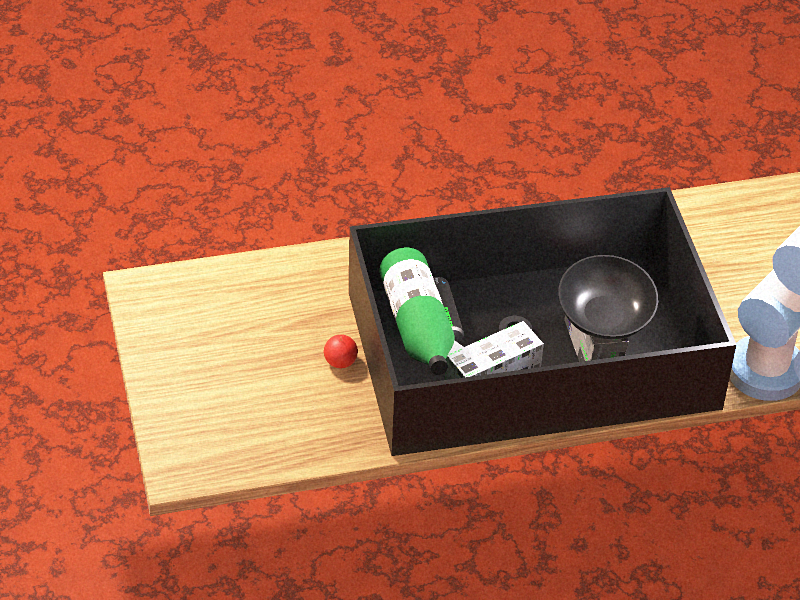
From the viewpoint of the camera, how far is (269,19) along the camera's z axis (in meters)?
5.574

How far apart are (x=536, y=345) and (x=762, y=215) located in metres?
0.662

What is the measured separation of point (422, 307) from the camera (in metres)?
3.762

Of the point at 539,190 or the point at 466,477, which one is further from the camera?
the point at 539,190

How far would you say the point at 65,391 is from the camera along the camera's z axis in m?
4.679

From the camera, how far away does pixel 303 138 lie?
526.4 cm

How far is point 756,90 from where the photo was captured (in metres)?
5.438

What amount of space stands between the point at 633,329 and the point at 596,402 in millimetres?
154

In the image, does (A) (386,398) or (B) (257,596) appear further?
(B) (257,596)

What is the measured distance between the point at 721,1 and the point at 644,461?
159.7cm

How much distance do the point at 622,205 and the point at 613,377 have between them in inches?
16.15

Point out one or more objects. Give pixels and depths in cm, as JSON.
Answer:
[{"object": "bottle", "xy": [417, 308], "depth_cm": 376.3}]

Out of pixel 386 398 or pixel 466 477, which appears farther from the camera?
pixel 466 477

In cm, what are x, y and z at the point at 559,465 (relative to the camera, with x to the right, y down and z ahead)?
(33.6, 34.9, 457.9)

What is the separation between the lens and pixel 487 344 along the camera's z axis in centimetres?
379.0

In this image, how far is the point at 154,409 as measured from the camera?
3.811 metres

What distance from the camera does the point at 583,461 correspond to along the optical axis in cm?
458.8

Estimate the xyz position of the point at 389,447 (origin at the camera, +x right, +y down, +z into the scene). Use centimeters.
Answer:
(-1.8, 25.6, 376.3)
